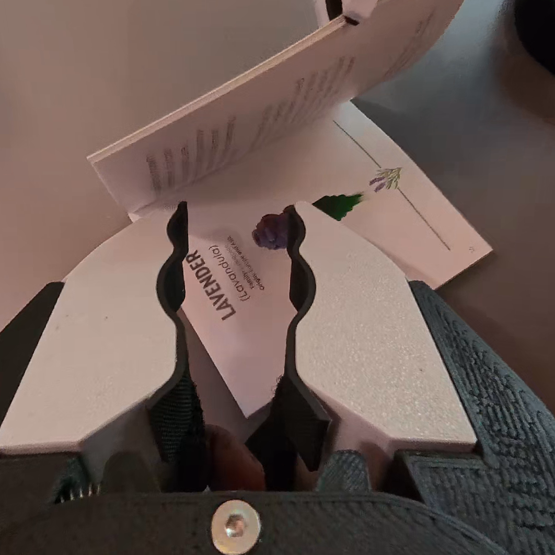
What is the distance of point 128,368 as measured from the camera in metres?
0.073

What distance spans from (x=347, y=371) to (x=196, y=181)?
5.37 inches

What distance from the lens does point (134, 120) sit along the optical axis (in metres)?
0.191

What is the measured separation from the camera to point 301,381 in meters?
0.074

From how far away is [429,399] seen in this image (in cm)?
7.3

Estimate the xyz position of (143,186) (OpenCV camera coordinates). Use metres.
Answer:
(-0.040, -0.027, 0.120)

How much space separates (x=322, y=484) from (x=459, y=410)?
2.6 cm

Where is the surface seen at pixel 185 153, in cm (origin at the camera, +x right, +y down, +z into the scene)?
(-2.7, -3.6, 11.6)

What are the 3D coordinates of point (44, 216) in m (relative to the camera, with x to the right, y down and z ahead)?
(-0.104, -0.027, 0.177)

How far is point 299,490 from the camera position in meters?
0.161

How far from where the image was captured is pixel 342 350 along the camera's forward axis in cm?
8.0

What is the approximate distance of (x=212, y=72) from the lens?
20.1cm

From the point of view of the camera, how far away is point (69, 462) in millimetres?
61

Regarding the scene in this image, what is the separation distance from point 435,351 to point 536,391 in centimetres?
13.4

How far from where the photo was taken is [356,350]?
8.0cm
